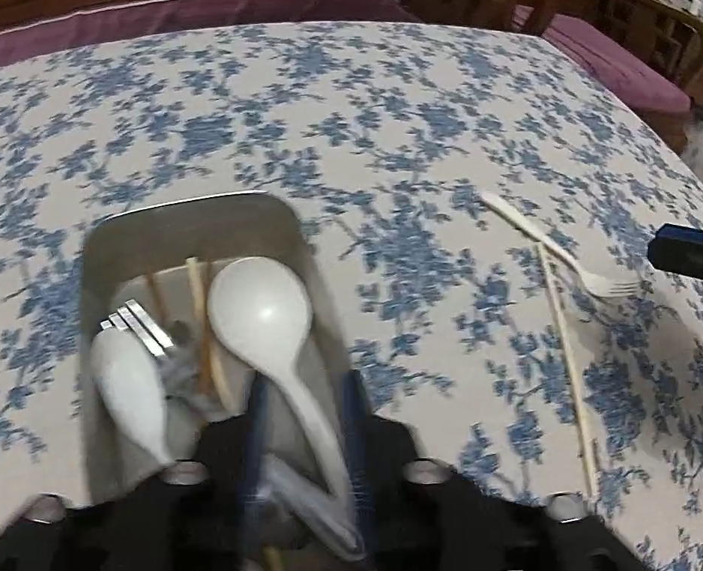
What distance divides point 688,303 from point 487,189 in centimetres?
21.7

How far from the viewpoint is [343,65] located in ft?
1.630

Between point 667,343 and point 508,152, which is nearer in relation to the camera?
point 667,343

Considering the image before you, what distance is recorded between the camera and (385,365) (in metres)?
0.265

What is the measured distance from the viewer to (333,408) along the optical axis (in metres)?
0.243

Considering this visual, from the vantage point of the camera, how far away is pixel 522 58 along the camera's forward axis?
23.91 inches

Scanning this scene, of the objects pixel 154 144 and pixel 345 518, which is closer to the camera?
pixel 345 518

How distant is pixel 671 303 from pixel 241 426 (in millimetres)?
384

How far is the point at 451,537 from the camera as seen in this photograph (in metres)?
0.065

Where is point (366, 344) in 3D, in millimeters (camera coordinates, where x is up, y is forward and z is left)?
(-35, 271, -9)

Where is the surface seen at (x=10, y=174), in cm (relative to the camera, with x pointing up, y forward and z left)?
(9.9, 32.3, 30.4)

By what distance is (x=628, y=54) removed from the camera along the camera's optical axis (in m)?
1.086

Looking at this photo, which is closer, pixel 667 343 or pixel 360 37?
pixel 667 343

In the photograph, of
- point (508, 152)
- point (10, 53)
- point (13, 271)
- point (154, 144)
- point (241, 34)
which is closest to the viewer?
point (13, 271)

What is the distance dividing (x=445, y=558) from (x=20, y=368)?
0.871 ft

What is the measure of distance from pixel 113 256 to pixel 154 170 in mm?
126

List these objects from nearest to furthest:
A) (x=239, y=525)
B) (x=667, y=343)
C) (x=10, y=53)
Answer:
1. (x=239, y=525)
2. (x=667, y=343)
3. (x=10, y=53)

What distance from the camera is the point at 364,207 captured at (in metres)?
0.345

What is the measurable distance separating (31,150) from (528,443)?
0.470 meters

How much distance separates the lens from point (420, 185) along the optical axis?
14.58 inches

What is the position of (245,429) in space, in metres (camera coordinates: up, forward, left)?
(-0.032, 0.096, 0.023)

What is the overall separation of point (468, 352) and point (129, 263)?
0.708 ft

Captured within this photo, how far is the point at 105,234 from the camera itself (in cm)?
23.3
